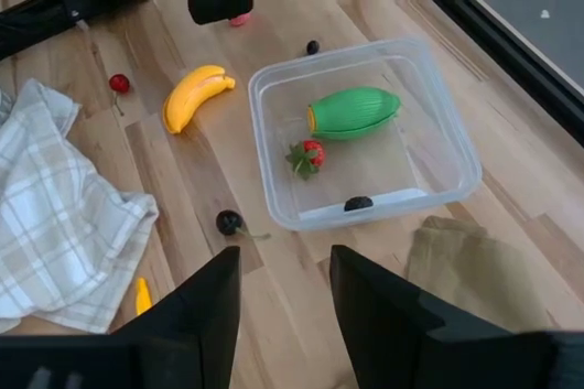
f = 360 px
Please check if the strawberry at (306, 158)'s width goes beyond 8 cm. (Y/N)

N

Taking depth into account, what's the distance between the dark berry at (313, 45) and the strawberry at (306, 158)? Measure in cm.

17 cm

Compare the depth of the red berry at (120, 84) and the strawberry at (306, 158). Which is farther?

the red berry

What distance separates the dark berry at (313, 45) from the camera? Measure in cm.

42 cm

